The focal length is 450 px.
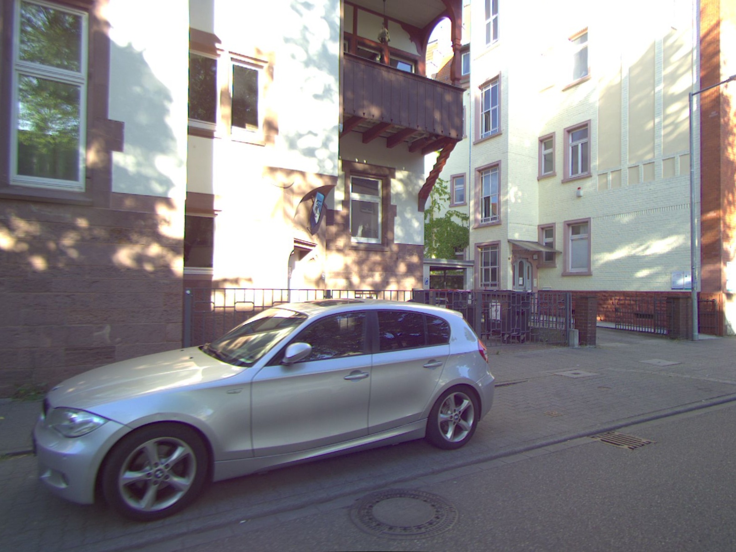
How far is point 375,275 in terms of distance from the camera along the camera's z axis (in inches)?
483

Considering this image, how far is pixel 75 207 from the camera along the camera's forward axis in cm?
609

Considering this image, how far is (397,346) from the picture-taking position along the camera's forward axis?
14.7 feet

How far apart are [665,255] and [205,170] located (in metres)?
15.6

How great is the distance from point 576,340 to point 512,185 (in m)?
10.9

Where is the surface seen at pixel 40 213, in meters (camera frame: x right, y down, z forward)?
(-4.14, -0.76, 5.88)

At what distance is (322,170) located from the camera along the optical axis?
9682 millimetres

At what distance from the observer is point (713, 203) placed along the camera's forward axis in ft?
48.0

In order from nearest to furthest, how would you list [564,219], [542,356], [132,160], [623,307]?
[132,160] → [542,356] → [623,307] → [564,219]

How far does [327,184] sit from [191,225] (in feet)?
12.8

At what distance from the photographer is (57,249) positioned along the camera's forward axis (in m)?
5.95

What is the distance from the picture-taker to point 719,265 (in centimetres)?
1465

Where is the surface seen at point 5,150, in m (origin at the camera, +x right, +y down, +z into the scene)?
(-4.58, -1.53, 5.87)

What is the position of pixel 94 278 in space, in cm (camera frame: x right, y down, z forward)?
(-366, 4, 617)

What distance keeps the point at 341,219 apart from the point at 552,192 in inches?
495

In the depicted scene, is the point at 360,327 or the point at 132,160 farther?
the point at 132,160

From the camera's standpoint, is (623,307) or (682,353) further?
(623,307)

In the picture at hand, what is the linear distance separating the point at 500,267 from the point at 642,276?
18.5 ft

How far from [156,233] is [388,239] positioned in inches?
276

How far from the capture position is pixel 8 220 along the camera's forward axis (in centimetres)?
571

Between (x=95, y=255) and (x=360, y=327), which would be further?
(x=95, y=255)

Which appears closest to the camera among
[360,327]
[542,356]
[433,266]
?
[360,327]

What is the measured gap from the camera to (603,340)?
11732 mm
